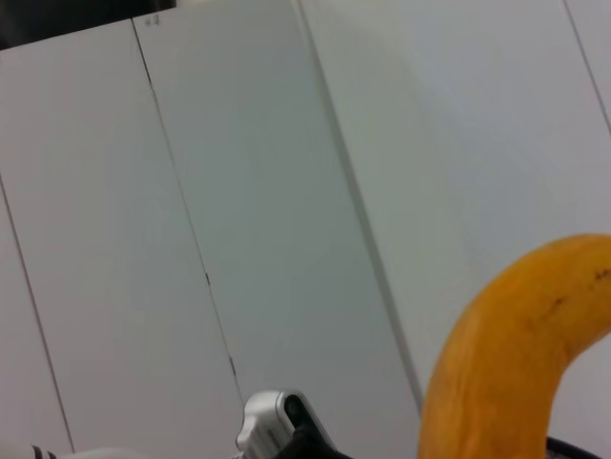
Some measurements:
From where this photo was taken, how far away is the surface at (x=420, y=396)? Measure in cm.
Around 138.0 cm.
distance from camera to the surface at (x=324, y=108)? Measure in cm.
Approximately 146.1 cm.
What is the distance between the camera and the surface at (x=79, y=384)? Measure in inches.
The camera is 54.2 in from the surface at (x=79, y=384).
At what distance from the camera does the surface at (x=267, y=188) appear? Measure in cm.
143.7 cm, roughly.
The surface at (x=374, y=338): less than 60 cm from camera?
no
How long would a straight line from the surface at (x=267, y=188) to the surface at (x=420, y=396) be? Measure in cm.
57.6 cm or so.
